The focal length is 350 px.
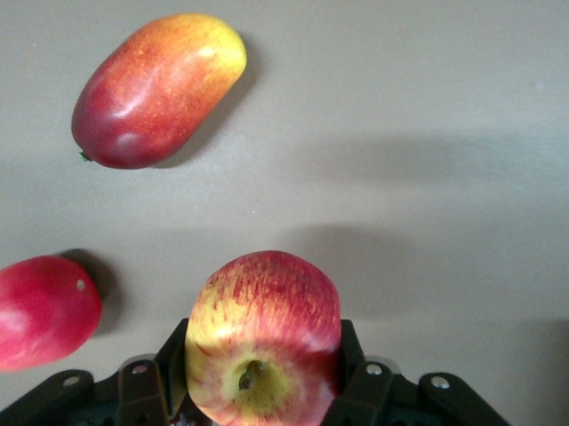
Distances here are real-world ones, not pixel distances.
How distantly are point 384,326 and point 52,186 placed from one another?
27.5 cm

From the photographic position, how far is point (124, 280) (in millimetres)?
270

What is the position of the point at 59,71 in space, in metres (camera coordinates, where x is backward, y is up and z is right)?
(-0.249, 0.106, -0.166)

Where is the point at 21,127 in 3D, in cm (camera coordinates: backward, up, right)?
(-25.7, 6.8, -20.0)

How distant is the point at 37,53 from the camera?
0.248 meters

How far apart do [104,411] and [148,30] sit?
0.189 metres

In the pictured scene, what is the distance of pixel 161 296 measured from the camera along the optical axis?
270 mm

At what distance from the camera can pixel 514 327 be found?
25.3cm

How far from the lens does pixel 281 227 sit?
25.3cm

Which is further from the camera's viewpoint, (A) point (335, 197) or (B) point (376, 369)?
(A) point (335, 197)

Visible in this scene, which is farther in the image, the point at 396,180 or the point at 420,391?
the point at 396,180

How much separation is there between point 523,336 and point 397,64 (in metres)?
0.218

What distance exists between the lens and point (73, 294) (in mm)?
230

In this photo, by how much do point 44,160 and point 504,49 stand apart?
0.336 meters

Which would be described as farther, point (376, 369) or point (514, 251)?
point (514, 251)

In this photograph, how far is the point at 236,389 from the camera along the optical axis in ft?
0.419

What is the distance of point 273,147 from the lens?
0.805ft
